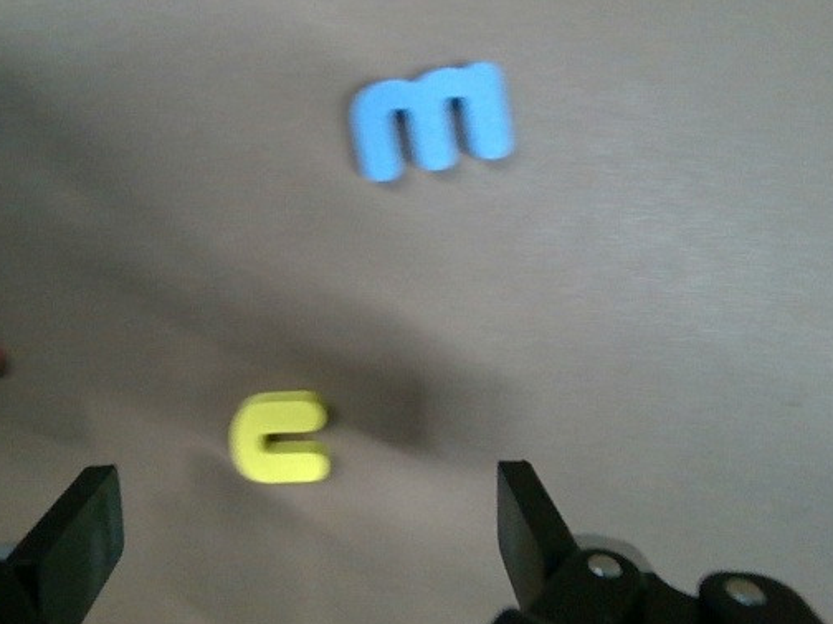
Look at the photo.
For alignment with the yellow c-shaped letter @ <270, 418>, how should the TCP move sideways and vertically in the tool frame in mm? Use a full sentence. Answer: To point right at the yellow c-shaped letter @ <270, 418>, I need to shift 11 millimeters to the left and 11 millimeters up.
how far do the fingers have to go forward to get to the yellow c-shaped letter @ <270, 418>
(Unit: mm) Use a full sentence. Answer: The forward distance from the fingertips along the approach axis to the yellow c-shaped letter @ <270, 418> is 7 millimeters.
